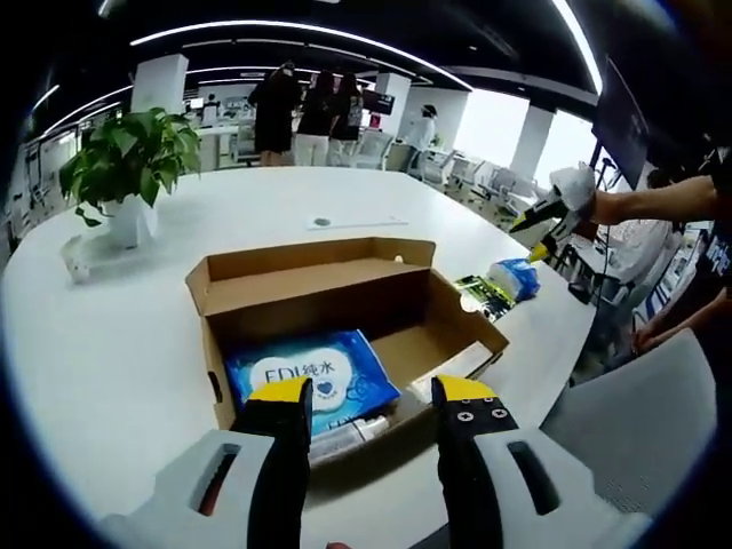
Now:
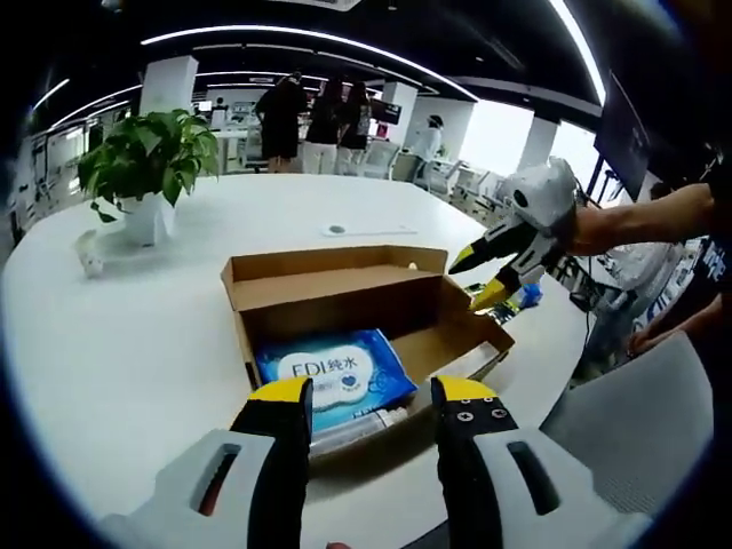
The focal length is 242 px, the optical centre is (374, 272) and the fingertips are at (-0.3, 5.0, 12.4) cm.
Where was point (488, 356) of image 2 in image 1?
[480, 358]
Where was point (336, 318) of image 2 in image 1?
[314, 318]
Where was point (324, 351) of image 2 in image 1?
[299, 355]
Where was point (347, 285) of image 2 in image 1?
[326, 282]
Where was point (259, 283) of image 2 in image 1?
[232, 282]
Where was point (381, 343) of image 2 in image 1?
[361, 345]
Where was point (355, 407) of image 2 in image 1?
[331, 416]
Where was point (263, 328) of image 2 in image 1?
[235, 332]
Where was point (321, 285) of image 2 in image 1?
[299, 283]
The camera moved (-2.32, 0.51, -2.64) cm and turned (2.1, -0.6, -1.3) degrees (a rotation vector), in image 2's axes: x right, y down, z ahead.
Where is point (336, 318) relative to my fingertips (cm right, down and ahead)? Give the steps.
Match in image 1: (314, 318)
Lens distortion: too large to triangulate
Depth by eye ≈ 28.7 cm
Right of the camera = (x - centre x) * depth / focal length = (336 - 374) * 28.7 / 242 = -4.5 cm
Down from the camera = (y - centre y) * depth / focal length = (318 - 272) * 28.7 / 242 = 5.5 cm
From the fingertips = (right, down, depth) - fingertips = (-4.5, 5.5, 28.7) - (-0.3, 5.0, 12.4) = (-4.2, 0.5, 16.3) cm
Between the fingers? no
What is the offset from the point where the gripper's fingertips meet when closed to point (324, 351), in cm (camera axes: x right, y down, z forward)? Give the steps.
Match in image 1: (299, 355)
Lens distortion: too large to triangulate
Depth by eye ≈ 27.1 cm
Right of the camera ≈ -5.9 cm
Down from the camera ≈ 9.3 cm
From the fingertips = (right, down, depth) - fingertips = (-5.9, 9.3, 27.1) - (-0.3, 5.0, 12.4) = (-5.6, 4.3, 14.7) cm
Between the fingers? no
